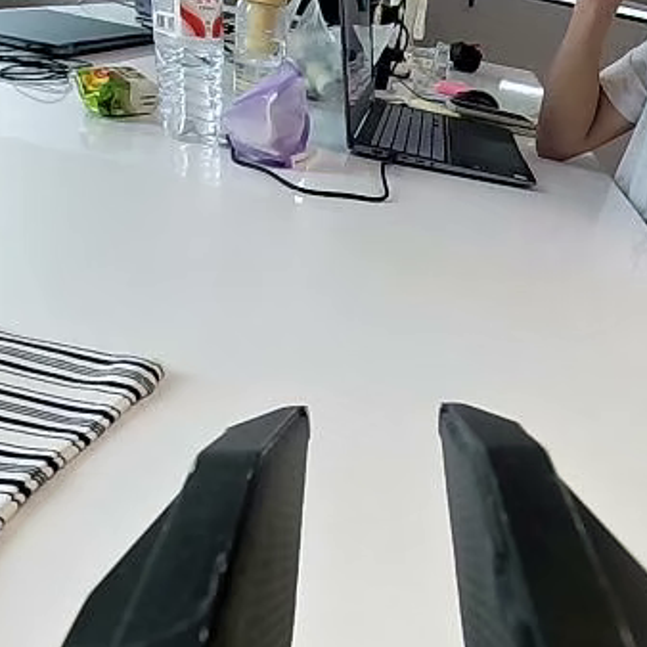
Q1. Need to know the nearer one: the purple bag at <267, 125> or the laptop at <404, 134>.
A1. purple bag

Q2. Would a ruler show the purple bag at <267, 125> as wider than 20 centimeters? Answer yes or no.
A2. No.

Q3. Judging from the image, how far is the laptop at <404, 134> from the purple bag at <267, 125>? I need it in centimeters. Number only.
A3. 24.3

